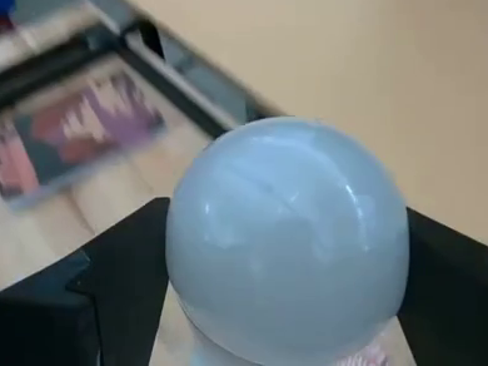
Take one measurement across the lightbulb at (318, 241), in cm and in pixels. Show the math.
Actual size ≈ 5.2 cm
Edge pixels: (165, 241), (408, 241)
Size in pixels = 408 - 165 = 243 px
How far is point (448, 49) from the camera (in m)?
0.564
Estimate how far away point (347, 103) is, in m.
0.513
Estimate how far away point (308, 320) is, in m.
0.076
